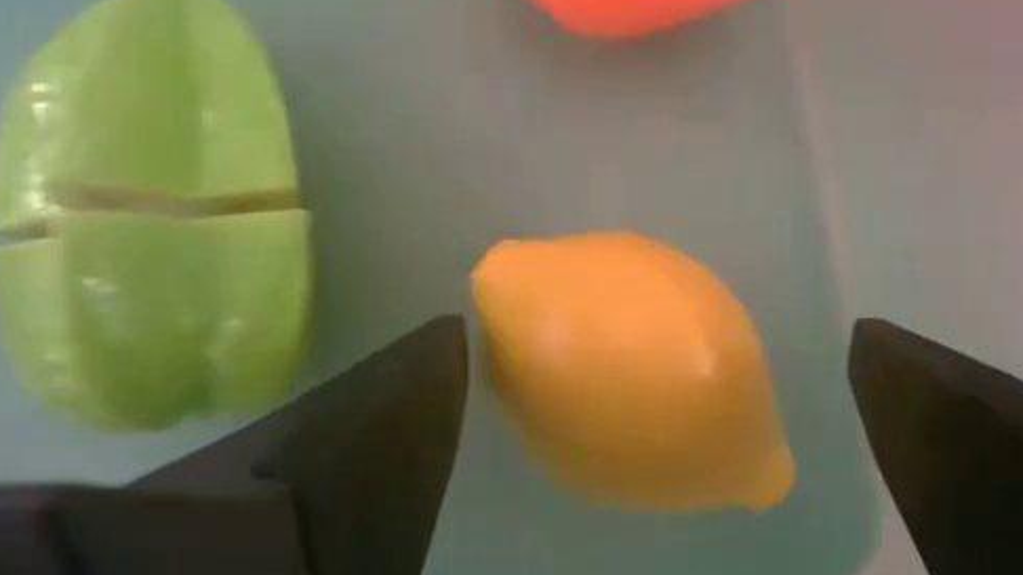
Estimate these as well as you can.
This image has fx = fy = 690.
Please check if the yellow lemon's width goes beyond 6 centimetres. No.
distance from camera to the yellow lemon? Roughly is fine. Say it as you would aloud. Ten centimetres.
